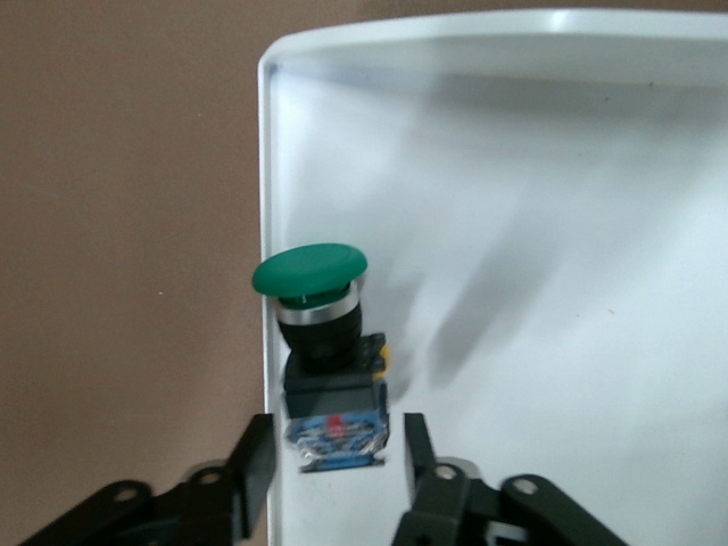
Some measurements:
Which of these is closer to the viewer: the spot at column 701, row 22 or the spot at column 581, row 140? Tell me briefly.

The spot at column 701, row 22.

Which of these is closer to the viewer: the spot at column 246, row 440 or the spot at column 489, row 513? Tell me briefly.

The spot at column 489, row 513.

Which of these is closer to the viewer: the spot at column 241, row 123 or the spot at column 142, row 439? Tell me briefly.

The spot at column 241, row 123.

From the camera, how far is the spot at column 44, row 209? Tell me briefly.

Somewhere near 243 mm.

How far does the spot at column 581, row 140 sit from the spot at column 142, row 439? Tell me briefly.

roughly 306 mm

Straight-line distance, the spot at column 246, row 440 to the spot at column 701, row 22? Tell me briefly.

That's roughly 162 mm.

